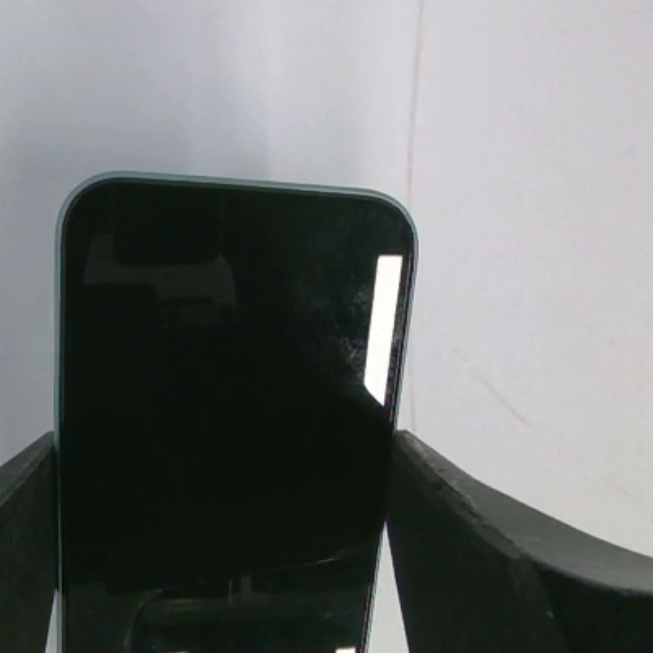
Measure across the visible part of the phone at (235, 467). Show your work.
True size ≈ 6.9 cm
Opposite edges: (59, 462), (386, 472)
Size in the image = sqrt((386 - 59)^2 + (472 - 462)^2) = 327 px
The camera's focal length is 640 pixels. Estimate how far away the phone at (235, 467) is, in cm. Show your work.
Distance from the camera = focal length * true size / size in the image = 640 * 6.9 / 327 = 13.5 cm
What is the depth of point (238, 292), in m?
0.12
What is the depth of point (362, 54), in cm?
17.1
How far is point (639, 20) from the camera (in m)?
0.18
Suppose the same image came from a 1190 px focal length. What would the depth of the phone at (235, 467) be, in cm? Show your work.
Distance from the camera = focal length * true size / size in the image = 1190 * 6.9 / 327 = 25.1 cm
